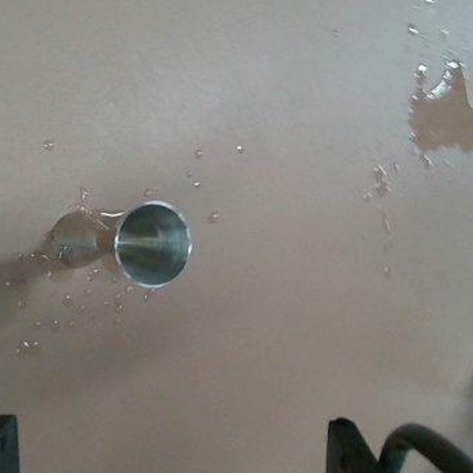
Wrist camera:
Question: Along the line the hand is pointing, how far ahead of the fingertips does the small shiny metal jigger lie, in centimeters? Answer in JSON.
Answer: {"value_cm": 14.8}

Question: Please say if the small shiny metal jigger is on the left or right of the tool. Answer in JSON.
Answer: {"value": "left"}

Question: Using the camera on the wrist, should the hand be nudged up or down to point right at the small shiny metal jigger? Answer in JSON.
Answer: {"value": "up"}

